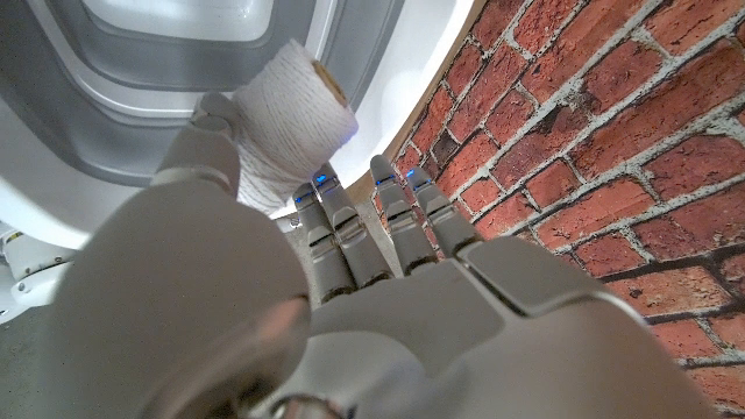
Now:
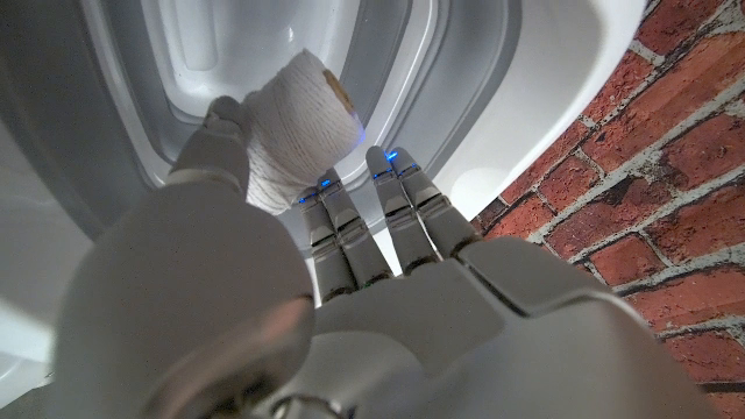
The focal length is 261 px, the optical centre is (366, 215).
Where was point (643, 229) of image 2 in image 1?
[566, 154]
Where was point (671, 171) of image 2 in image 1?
[588, 98]
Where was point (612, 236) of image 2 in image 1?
[543, 163]
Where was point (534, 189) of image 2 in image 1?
[482, 125]
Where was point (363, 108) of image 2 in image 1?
[301, 25]
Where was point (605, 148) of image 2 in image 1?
[540, 80]
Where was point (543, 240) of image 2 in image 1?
[489, 173]
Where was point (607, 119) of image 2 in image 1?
[542, 51]
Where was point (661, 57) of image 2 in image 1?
out of view
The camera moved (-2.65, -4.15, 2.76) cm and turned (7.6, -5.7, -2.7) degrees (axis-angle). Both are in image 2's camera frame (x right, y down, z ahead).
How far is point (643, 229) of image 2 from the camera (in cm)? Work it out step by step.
In image 1: (566, 154)
Lens distortion: small
Without the rotation = (566, 154) rotated by (-7.6, 5.7, 2.7) degrees = (608, 197)
Shift in x = 608 - 643 = -35 px
Pixels from centre = 608 - 366 = 242 px
Depth = (focal length * move right - pixels from centre * move ahead) / shift = (261 * (-2.65) - 242 * 2.76) / (-35) = (-691.65 - 667.92) / (-35) = -1359.57 / (-35) = 38.8 cm
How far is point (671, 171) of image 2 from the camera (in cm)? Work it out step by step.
In image 1: (588, 98)
Lens distortion: small, but non-square pixels can throw off triangulation
Depth by eye: about 35.3 cm
